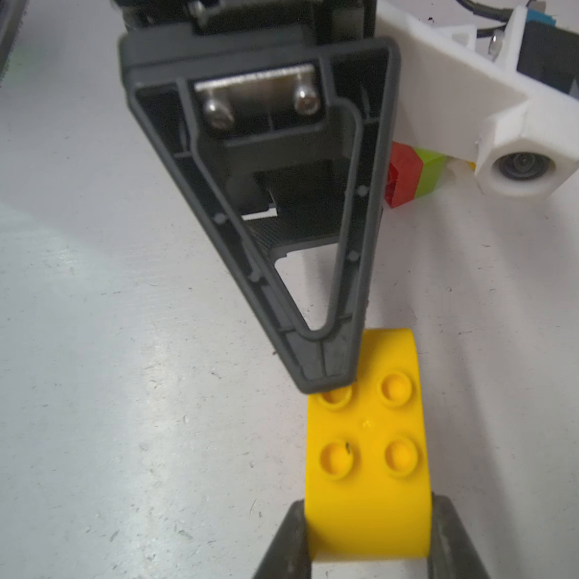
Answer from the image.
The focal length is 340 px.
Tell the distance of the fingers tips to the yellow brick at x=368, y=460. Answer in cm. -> 1.8 cm.
